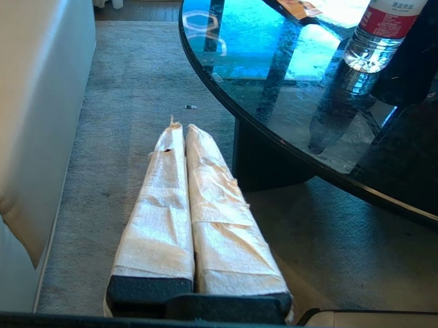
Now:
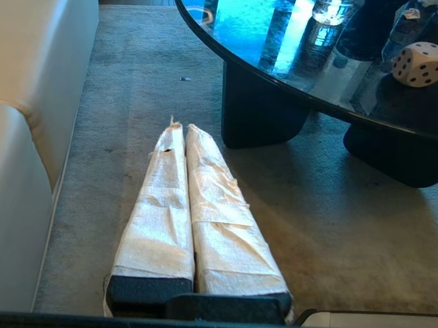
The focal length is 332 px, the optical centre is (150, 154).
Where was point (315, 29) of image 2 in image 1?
[349, 75]
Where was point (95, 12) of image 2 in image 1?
[91, 33]
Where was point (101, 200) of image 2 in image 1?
[97, 257]
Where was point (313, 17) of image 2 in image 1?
[344, 60]
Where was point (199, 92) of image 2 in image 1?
[206, 122]
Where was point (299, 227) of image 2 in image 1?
[323, 291]
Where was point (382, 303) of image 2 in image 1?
out of view
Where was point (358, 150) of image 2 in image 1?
hidden
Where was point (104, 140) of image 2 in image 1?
[101, 182]
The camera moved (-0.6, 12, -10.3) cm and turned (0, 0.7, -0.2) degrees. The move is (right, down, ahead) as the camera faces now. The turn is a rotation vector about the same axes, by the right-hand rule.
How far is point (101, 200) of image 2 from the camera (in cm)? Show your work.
In image 1: (97, 257)
Lens distortion: small
Without the rotation = (97, 257) rotated by (0, -0.7, 0.2) degrees = (92, 257)
Parallax in y = 257 − 200 = 57 px
Pixels from centre = 257 − 154 = 103 px
Depth = (focal length × move down − pixels from centre × move ahead) ÷ parallax = (332 × 12 − 103 × (-10.3)) ÷ 57 = (3984 − (-1060.9)) ÷ 57 = 5044.9 ÷ 57 = 88.5 cm
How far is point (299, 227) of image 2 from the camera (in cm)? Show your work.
In image 1: (323, 291)
Lens distortion: small
Without the rotation = (323, 291) rotated by (0, -0.7, 0.2) degrees = (317, 291)
Parallax in y = 291 − 227 = 64 px
Pixels from centre = 291 − 154 = 137 px
Depth = (focal length × move down − pixels from centre × move ahead) ÷ parallax = (332 × 12 − 137 × (-10.3)) ÷ 64 = (3984 − (-1411.1)) ÷ 64 = 5395.1 ÷ 64 = 84.3 cm
